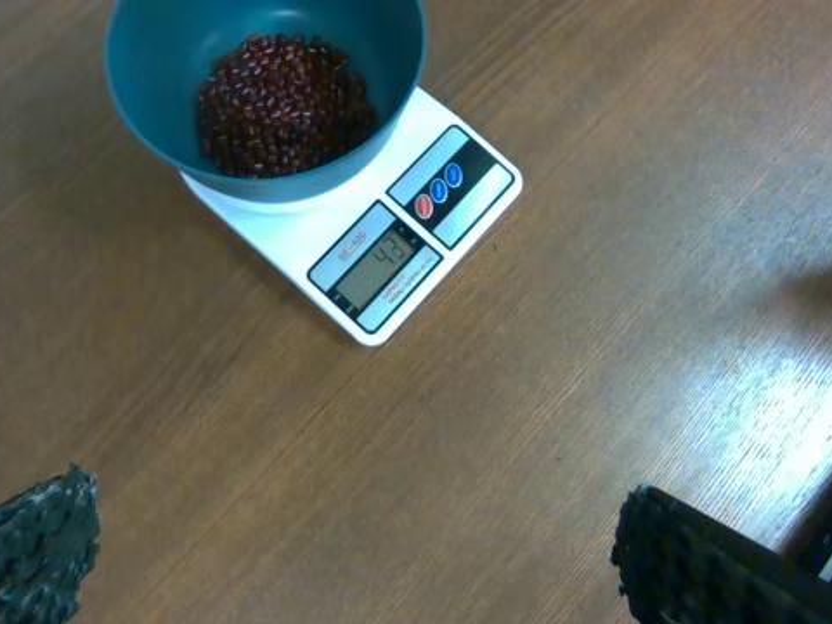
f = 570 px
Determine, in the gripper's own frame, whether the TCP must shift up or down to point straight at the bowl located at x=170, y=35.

Shift up.

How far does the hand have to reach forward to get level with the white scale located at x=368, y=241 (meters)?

Close to 0.263m.

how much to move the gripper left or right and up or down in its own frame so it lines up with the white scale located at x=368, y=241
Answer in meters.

The gripper should go 0.001m right and 0.042m down.

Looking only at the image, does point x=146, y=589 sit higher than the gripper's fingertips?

No.

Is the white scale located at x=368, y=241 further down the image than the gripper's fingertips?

No.

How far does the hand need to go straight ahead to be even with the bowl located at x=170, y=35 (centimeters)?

30.0cm from the fingertips.

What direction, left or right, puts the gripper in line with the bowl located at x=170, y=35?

I'm going with left.

